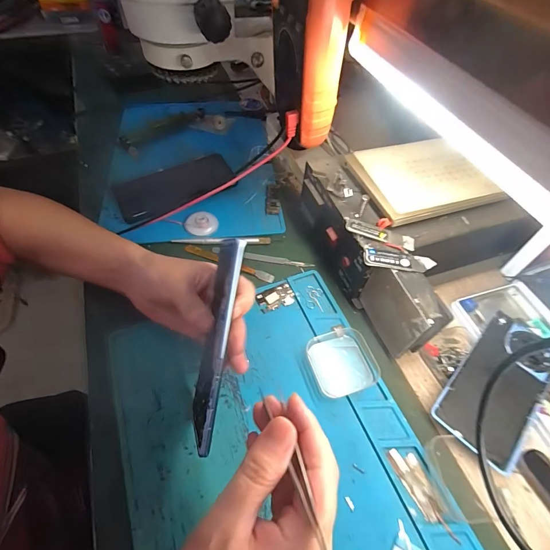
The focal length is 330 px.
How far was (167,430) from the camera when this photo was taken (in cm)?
29.5

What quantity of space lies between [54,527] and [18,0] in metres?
1.037

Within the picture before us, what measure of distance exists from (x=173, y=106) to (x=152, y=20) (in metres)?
0.288

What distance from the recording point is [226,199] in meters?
0.473

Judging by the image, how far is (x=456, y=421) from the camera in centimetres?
30.0

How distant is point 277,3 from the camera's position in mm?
284

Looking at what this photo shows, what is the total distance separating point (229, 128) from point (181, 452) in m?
0.515

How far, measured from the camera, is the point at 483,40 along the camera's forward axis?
174 mm

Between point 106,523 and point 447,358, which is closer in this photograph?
point 106,523

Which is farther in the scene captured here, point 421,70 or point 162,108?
point 162,108

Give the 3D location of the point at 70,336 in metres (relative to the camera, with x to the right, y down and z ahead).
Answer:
(-0.773, 0.233, 1.232)

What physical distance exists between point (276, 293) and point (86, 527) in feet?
1.140

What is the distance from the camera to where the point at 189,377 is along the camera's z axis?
0.326 meters

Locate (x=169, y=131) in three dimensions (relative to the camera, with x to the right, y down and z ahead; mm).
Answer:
(-183, -250, 568)

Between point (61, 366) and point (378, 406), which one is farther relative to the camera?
point (61, 366)

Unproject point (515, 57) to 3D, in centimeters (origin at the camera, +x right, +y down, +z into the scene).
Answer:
(11.8, -10.7, 16.0)

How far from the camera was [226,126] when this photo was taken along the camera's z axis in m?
0.581

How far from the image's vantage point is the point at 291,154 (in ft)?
1.759

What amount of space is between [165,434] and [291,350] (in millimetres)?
142

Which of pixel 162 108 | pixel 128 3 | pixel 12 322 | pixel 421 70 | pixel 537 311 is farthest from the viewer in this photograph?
pixel 12 322

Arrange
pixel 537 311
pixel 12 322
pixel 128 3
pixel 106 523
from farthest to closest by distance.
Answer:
pixel 12 322 → pixel 537 311 → pixel 128 3 → pixel 106 523

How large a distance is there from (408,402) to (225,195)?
35.2cm

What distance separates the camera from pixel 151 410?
0.305 m
